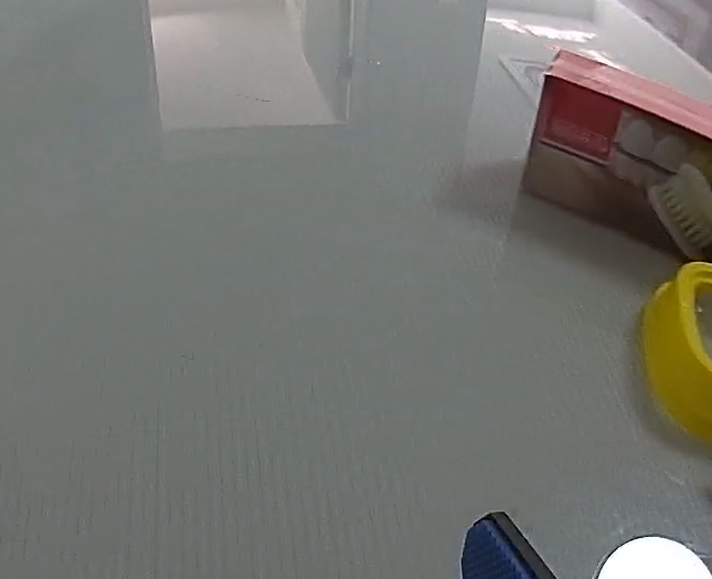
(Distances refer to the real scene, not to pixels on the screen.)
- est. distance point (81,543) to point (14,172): 180 mm
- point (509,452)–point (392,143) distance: 160 mm
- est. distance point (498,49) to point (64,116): 260 mm
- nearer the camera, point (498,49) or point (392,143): point (392,143)
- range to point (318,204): 258 mm
